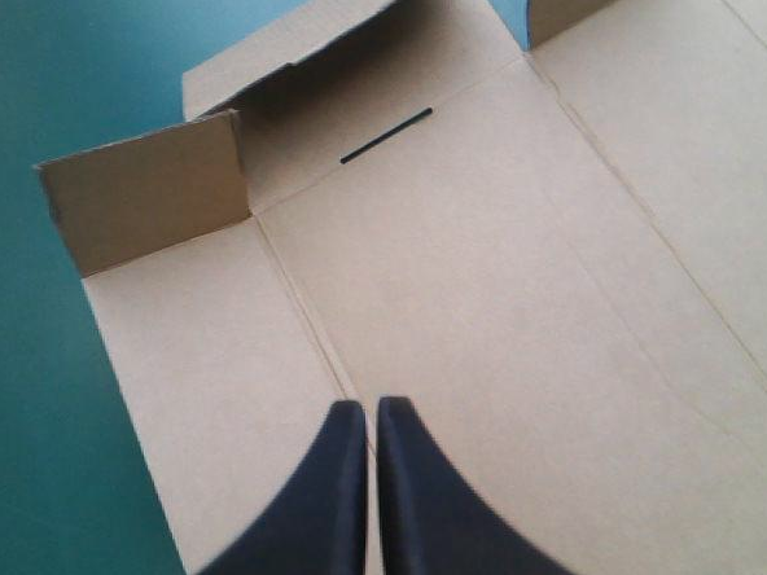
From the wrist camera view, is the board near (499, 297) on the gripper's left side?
no

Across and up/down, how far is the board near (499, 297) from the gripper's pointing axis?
right 0.071m, down 0.056m

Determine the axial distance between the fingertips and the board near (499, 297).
0.208m

